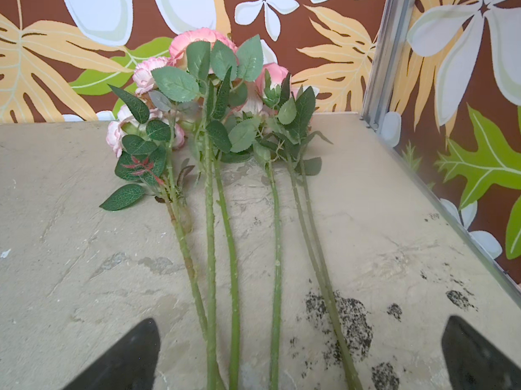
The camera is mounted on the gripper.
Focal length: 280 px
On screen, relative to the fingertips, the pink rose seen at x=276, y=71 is higher.
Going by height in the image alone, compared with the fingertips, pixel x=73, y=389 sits lower.
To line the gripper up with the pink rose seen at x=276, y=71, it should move 3.4 centimetres to the left and 2.9 centimetres up.
